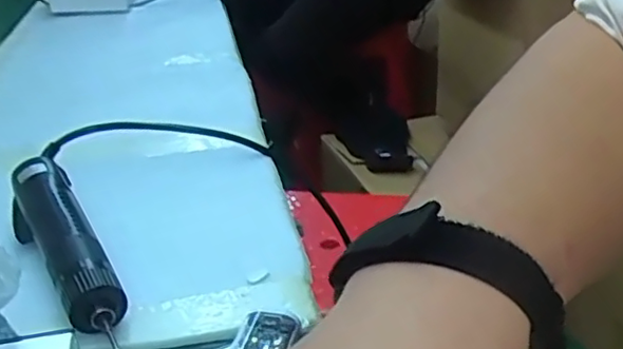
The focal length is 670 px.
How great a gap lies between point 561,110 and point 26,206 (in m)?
0.368

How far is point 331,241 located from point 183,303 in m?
0.479

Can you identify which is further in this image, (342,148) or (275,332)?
(342,148)

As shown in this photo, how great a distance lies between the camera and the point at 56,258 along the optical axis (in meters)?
0.417

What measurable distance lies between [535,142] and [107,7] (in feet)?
3.590

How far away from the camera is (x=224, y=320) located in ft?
1.328

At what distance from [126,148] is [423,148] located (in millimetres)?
1137

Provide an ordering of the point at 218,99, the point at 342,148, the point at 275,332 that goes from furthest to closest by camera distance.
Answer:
the point at 342,148 → the point at 218,99 → the point at 275,332

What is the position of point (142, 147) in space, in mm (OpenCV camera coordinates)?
(-159, -26, 633)

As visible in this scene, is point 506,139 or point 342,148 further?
point 342,148

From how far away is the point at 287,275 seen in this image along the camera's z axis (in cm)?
44.7

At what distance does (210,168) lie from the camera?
2.030ft

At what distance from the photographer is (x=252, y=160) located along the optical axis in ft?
2.004

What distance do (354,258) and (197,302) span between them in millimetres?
222

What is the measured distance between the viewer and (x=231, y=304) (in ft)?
1.368

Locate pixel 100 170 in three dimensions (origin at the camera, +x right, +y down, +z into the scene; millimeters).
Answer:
(-188, -4, 603)

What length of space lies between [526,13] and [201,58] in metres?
0.652

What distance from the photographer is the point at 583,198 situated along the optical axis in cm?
29.3

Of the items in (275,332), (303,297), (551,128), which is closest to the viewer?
(551,128)

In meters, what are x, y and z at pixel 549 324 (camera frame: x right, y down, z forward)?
(0.078, 0.049, 0.216)

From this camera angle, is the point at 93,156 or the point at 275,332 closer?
the point at 275,332

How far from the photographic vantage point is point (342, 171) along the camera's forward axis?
1688 millimetres

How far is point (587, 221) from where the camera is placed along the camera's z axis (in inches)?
11.61
